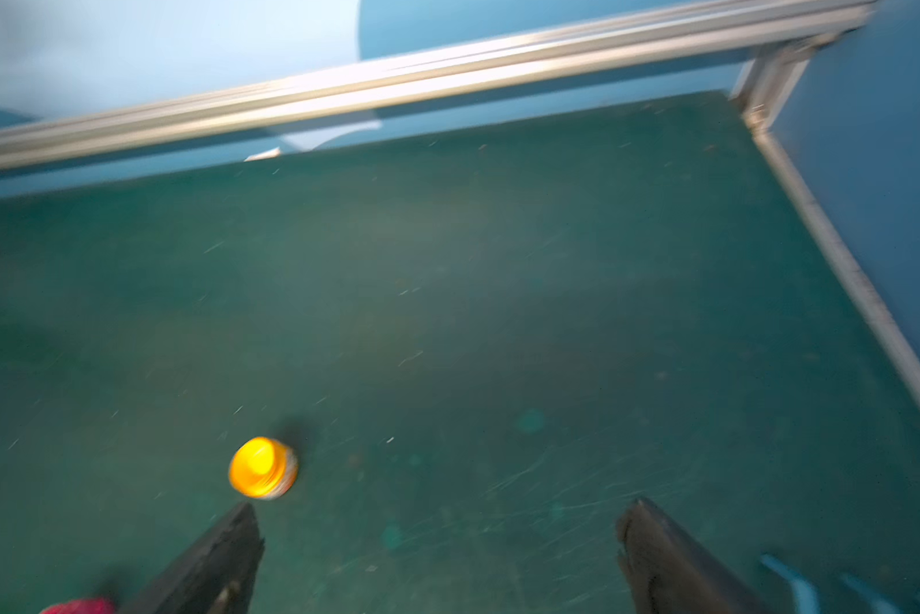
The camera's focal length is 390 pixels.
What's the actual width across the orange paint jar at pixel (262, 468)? 4.6cm
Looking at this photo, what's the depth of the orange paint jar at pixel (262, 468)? 26.7cm
